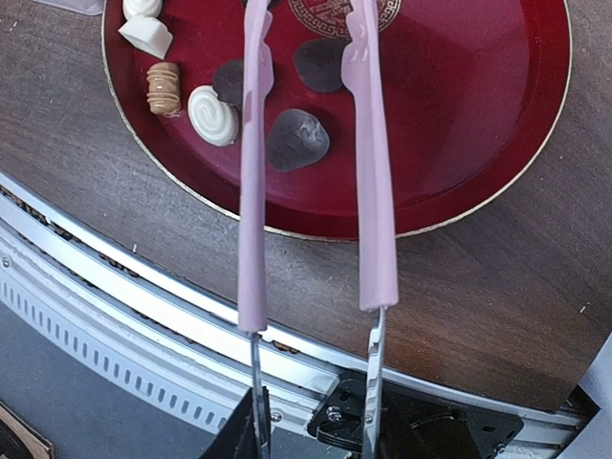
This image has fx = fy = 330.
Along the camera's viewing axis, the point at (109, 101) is 183 millimetres out.
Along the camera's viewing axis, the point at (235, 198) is 180 millimetres out.
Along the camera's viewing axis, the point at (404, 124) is 181 millimetres out.
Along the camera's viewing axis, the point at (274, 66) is 174 millimetres out.
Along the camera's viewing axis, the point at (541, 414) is 231 millimetres out.
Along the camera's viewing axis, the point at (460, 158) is 183 millimetres out.
